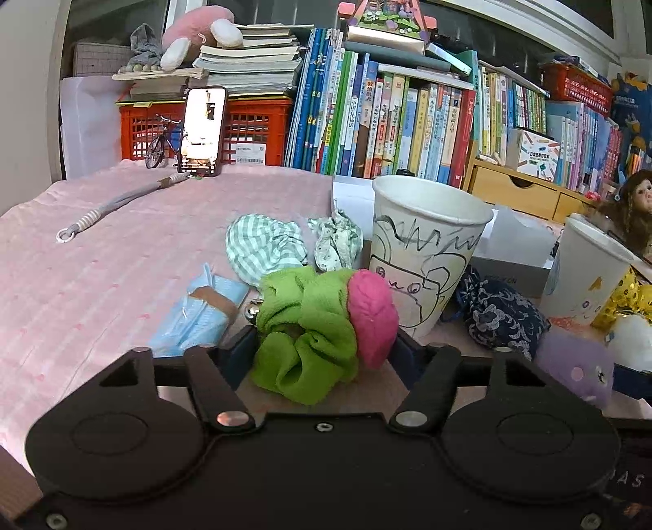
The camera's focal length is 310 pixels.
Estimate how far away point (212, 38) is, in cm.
45.0
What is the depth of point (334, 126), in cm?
56.0
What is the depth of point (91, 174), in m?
0.452
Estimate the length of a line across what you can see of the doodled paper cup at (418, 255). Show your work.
True span ≈ 6.0 cm
Edges: (372, 231), (461, 277)
Span in pixels = sqrt((461 - 372)^2 + (277 - 231)^2) = 100 px
